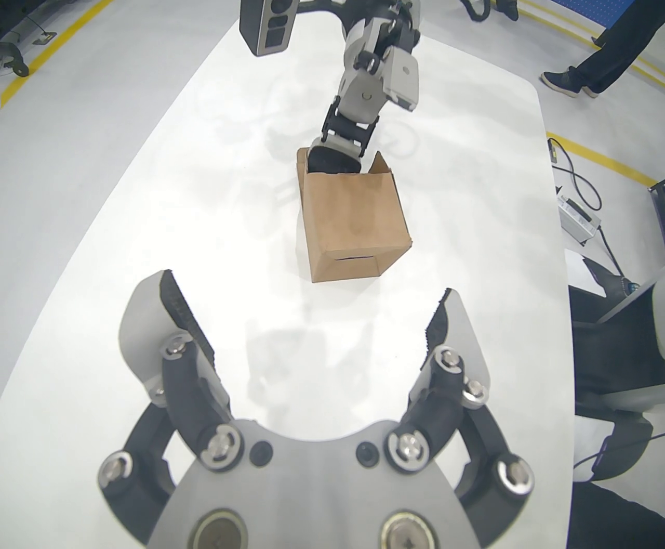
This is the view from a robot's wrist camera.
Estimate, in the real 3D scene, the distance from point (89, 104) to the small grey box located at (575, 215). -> Approx. 233.7 centimetres
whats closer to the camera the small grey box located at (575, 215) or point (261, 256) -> Point (261, 256)
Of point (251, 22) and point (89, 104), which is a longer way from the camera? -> Point (89, 104)
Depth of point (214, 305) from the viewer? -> Approx. 25.1 centimetres
